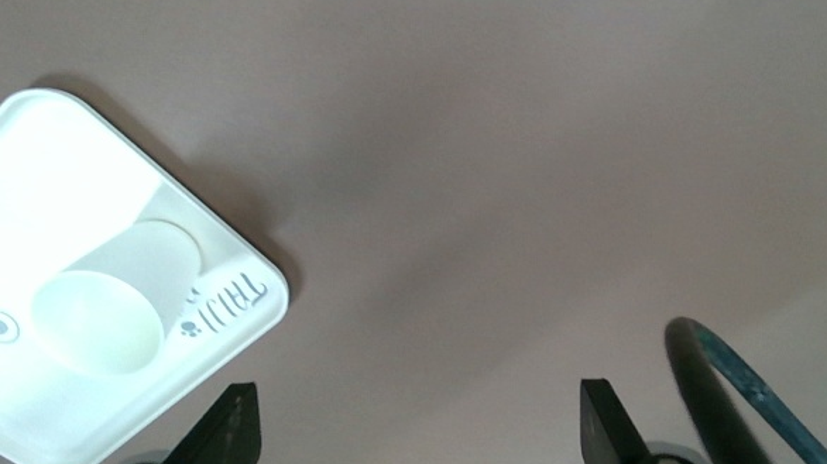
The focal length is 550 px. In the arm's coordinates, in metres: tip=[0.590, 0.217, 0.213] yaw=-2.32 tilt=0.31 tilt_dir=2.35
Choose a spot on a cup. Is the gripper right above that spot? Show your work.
Cup: at (105, 315)
Where the gripper would land: (438, 146)
Gap right in the image ≈ -0.199 m
Gap up in the image ≈ -0.078 m
Image right, in the arm's axes = (cos(yaw), sin(yaw)) = (cos(-2.32), sin(-2.32)) = (-0.681, -0.732)
Image up, in the arm's axes = (-sin(yaw), cos(yaw)) = (0.732, -0.681)
Move = gap right × image right + gap up × image up = -0.199 × (-0.681, -0.732) + (-0.078) × (0.732, -0.681) = (0.078, 0.199) m
Target = tip + move = (0.590, 0.217) + (0.078, 0.199) = (0.668, 0.416) m
Length of the move = √(0.078² + 0.199²) = 0.214 m
Lined up (within 0.02 m)? 0.214 ≥ 0.02, so no
